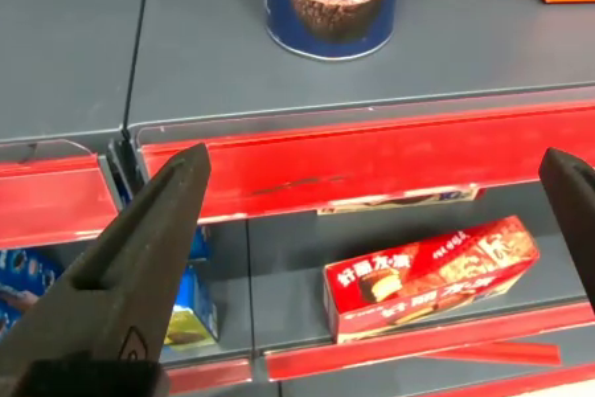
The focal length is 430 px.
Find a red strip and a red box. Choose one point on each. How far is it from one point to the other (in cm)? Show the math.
Red strip: pixel (455, 148), depth ~ 21.4 cm
Red box: pixel (427, 279), depth ~ 45.1 cm
Difference in the image plane ~ 12.8 cm
Depth difference = 45.1 - 21.4 = 23.7 cm
Total distance = sqrt(difference in the image plane**2 + depth difference**2) = sqrt(12.8**2 + 23.7**2) = 26.9 cm
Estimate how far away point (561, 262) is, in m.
0.582
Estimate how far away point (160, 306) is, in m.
0.086
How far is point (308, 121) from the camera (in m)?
0.198
